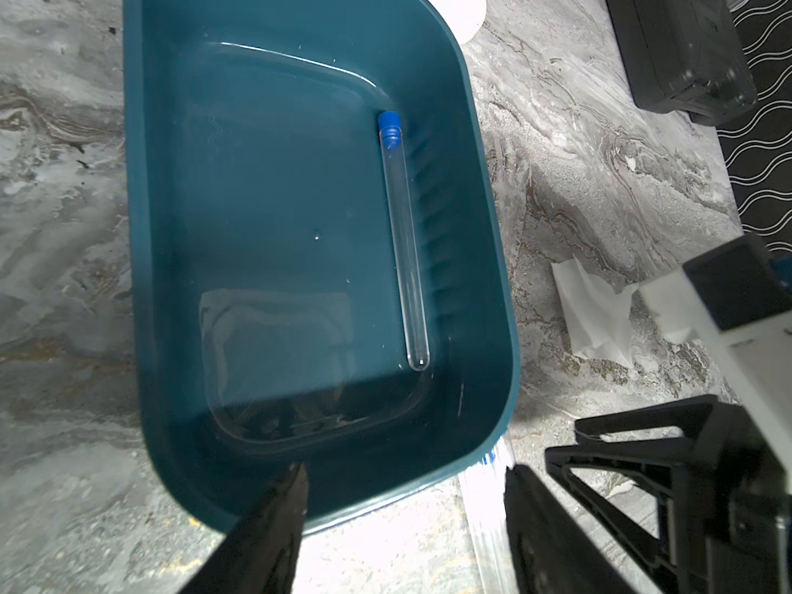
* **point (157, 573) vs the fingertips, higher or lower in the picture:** lower
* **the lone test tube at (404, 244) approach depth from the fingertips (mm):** 170
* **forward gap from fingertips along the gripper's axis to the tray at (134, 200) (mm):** 58
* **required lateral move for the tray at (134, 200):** left
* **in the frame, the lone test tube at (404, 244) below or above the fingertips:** above
